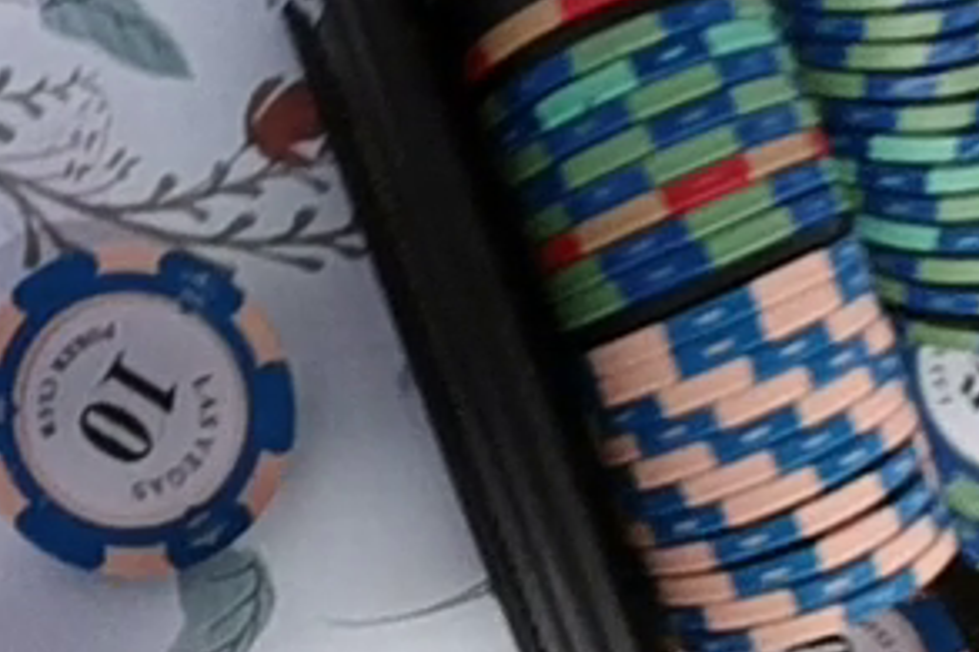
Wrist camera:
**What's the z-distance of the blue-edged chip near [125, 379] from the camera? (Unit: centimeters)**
12.9 cm

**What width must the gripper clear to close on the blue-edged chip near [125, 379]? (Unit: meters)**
0.039 m

